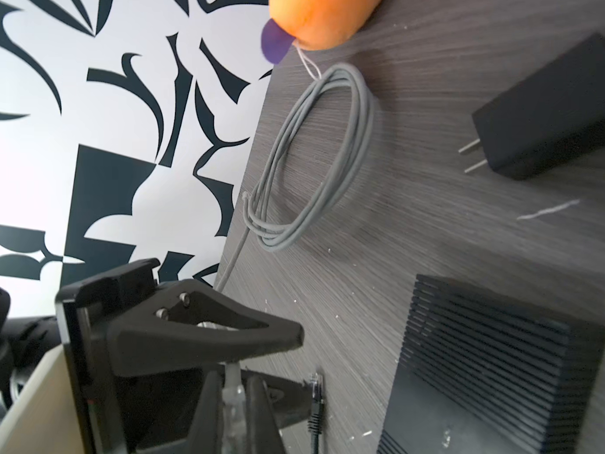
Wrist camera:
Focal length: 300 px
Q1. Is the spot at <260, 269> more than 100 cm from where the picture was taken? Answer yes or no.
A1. no

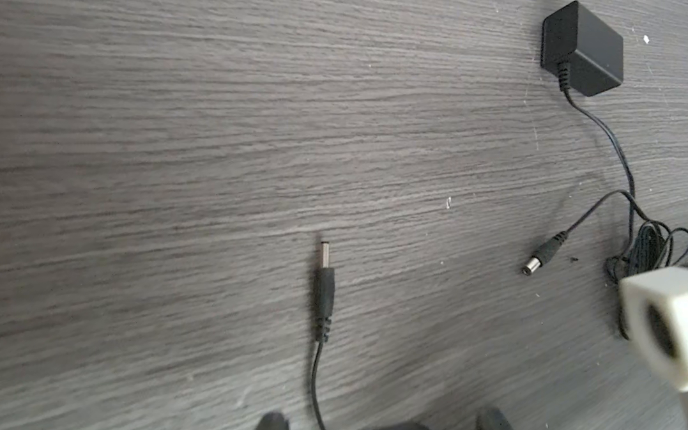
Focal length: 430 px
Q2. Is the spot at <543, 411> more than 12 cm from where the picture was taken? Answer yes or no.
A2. yes

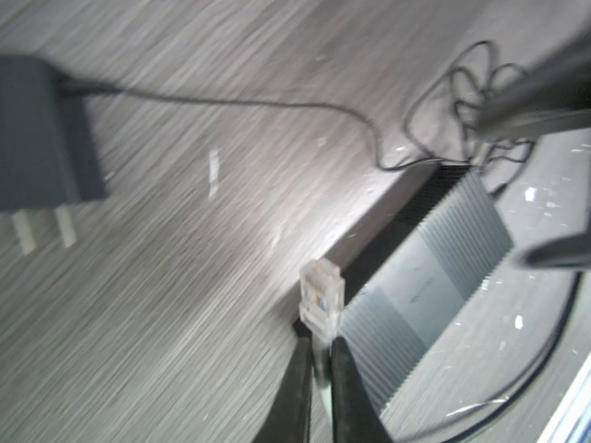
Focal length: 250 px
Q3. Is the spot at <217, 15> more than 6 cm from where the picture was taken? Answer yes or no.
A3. yes

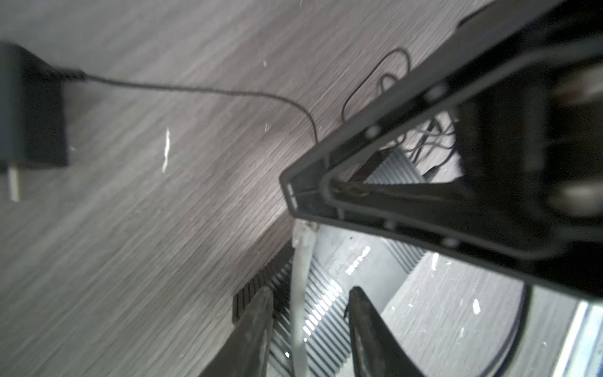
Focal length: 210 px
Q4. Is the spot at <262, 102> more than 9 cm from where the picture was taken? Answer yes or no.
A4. yes

